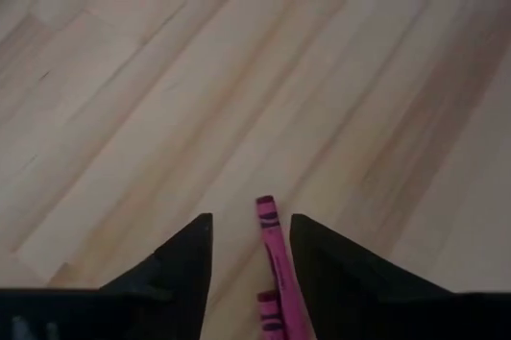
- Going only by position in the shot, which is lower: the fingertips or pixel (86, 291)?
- Pixel (86, 291).
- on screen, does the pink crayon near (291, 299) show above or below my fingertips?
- Below.
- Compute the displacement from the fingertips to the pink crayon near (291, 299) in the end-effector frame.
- 18 millimeters to the right, then 39 millimeters down, then 10 millimeters forward.
